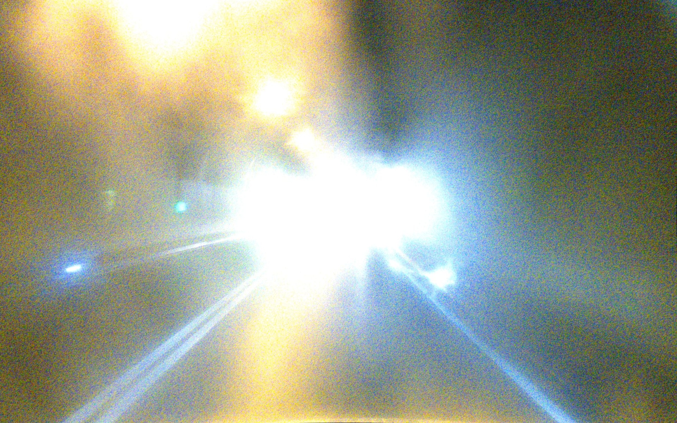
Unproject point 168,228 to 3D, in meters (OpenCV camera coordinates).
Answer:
(-6.88, 0.75, 22.32)

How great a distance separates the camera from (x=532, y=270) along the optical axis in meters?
9.83

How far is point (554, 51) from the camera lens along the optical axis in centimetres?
861

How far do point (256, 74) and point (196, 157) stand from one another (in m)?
10.9

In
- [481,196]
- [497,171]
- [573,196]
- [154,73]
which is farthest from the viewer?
[154,73]

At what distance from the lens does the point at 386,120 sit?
23.9 m

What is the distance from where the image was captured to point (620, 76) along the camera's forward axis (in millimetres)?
6955

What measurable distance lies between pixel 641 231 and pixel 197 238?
68.4 ft

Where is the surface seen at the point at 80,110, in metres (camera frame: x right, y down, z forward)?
(-6.77, -2.38, 14.61)

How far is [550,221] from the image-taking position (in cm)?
940

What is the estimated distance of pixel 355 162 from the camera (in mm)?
48581

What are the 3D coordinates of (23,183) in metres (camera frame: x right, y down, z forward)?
(-7.06, -0.51, 12.53)

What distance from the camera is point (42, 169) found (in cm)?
1339

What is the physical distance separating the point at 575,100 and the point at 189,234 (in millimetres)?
19473

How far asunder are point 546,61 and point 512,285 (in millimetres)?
3799

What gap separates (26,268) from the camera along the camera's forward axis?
1236 cm

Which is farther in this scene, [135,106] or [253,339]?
[135,106]

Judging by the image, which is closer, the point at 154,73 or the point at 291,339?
the point at 291,339

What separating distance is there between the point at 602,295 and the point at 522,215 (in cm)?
368

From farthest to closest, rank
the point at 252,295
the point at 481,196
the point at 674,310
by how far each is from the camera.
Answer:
the point at 481,196 → the point at 252,295 → the point at 674,310

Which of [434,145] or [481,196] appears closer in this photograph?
[481,196]

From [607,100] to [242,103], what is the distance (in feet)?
48.5

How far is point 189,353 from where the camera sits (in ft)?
19.9
